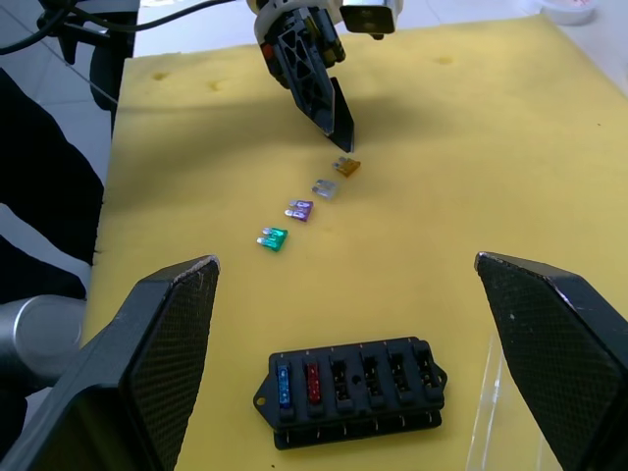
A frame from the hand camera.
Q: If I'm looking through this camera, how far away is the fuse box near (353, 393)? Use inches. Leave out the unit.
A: 7.7
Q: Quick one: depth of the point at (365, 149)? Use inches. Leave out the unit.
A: 12.9
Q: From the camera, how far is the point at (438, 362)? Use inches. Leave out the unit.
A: 9.1
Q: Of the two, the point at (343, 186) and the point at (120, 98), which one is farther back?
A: point at (120, 98)
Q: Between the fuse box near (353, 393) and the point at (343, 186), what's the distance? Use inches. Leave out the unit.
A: 6.4
